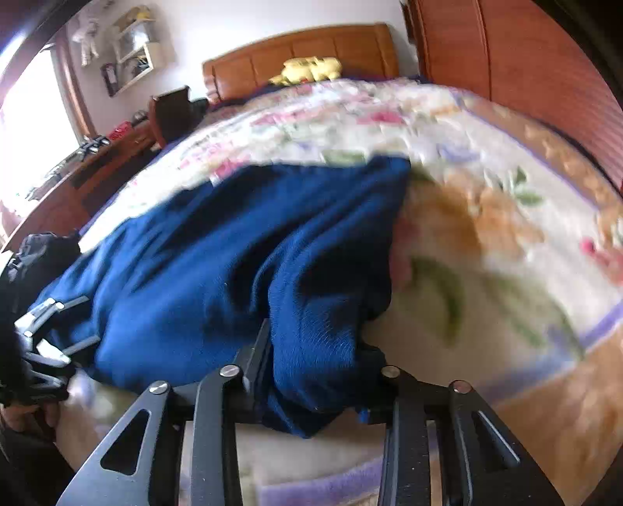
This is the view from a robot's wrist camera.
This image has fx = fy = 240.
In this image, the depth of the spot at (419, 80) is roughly 39.9in.
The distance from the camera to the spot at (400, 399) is 2.5in.
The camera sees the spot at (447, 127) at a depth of 17.5in.
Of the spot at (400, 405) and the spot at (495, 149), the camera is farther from the spot at (495, 149).
